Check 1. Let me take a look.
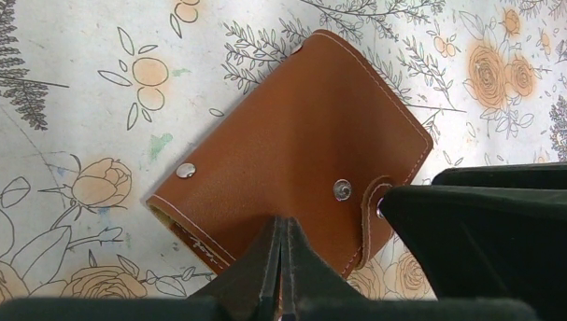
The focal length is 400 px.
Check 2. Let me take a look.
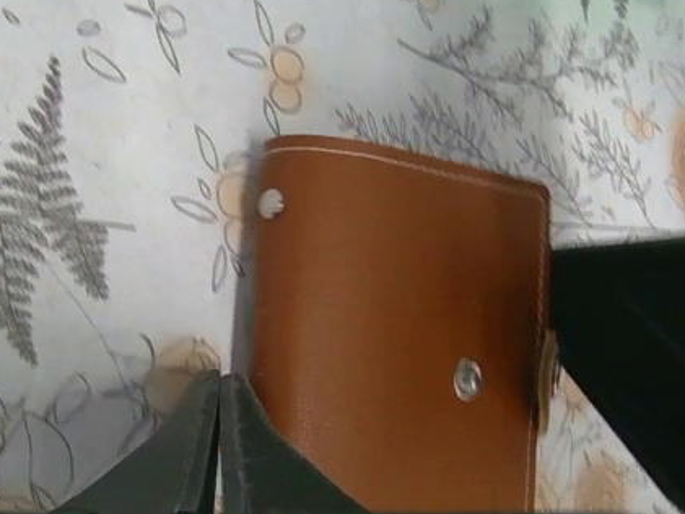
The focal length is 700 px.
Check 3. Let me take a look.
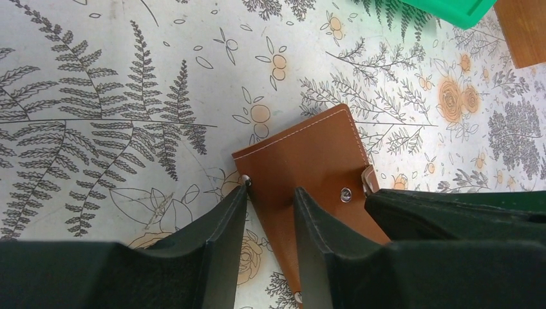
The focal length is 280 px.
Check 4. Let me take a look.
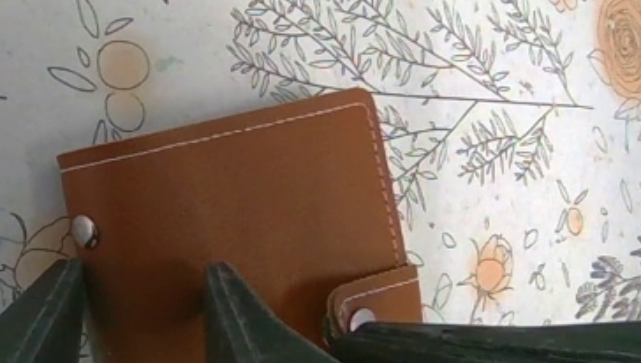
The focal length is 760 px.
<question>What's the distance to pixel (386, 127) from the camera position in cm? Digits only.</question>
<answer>21.3</answer>
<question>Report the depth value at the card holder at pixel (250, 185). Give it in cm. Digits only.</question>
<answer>16.0</answer>
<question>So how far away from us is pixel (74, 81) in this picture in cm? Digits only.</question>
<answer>14.9</answer>
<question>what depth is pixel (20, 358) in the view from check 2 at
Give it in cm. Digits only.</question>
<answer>12.4</answer>
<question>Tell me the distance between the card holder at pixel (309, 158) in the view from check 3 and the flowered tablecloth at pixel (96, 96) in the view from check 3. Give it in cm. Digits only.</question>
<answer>10.9</answer>
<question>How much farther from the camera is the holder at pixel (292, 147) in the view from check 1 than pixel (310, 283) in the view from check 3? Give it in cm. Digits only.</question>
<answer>6.8</answer>
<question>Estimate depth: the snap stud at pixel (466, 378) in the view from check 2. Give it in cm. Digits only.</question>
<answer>17.3</answer>
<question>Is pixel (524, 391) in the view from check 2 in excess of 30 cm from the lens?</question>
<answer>Nope</answer>
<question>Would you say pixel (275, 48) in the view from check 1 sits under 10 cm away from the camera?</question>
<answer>Nope</answer>
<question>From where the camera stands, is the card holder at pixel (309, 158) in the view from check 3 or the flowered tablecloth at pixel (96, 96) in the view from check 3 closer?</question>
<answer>flowered tablecloth</answer>
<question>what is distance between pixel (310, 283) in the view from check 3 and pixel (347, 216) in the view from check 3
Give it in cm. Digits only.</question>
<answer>8.6</answer>
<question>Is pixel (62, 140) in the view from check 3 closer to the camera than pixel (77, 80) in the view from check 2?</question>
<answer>Yep</answer>
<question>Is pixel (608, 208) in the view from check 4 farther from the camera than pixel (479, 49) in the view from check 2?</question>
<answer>Yep</answer>
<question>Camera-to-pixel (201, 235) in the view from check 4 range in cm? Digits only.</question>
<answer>15.4</answer>
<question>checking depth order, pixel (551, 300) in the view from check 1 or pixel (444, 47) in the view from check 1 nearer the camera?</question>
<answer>pixel (551, 300) in the view from check 1</answer>
